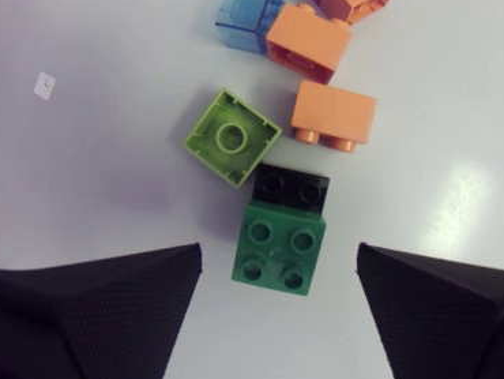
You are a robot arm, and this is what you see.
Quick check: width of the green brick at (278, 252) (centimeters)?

3.1

